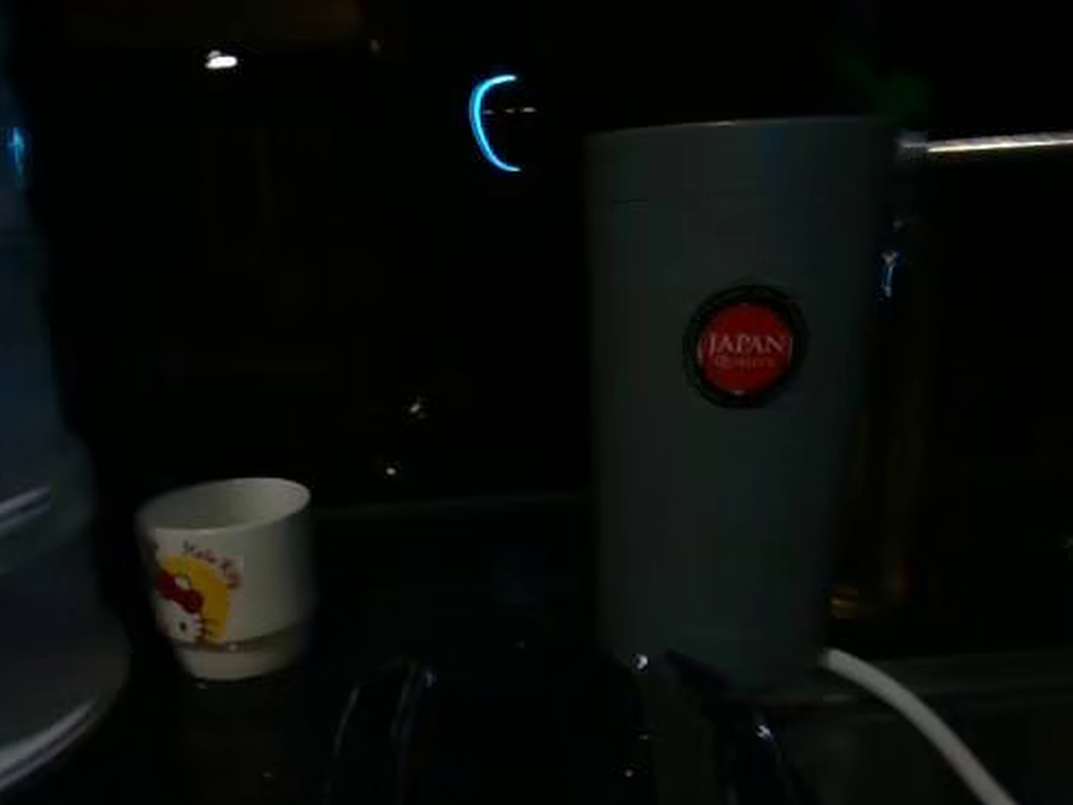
At its longest, the white cup measures roughly 4.2in.
The white cup is approximately 3.0in in width.
